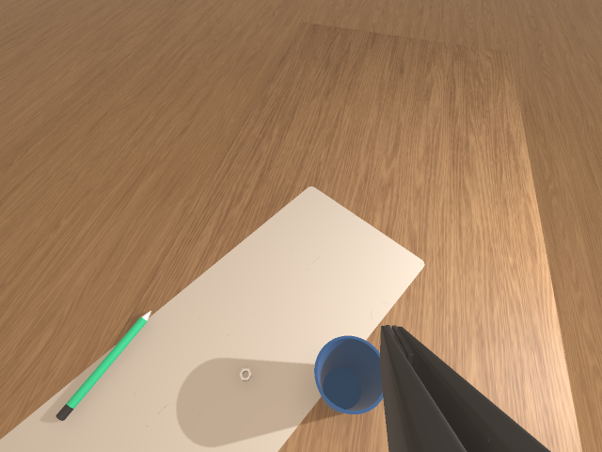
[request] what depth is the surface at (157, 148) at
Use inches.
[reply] About 72.3 inches.
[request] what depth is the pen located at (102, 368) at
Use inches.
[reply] About 16.1 inches.
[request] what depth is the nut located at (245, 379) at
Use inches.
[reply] About 16.1 inches.
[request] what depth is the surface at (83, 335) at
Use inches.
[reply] About 48.9 inches.
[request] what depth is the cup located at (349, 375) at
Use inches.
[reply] About 16.4 inches.
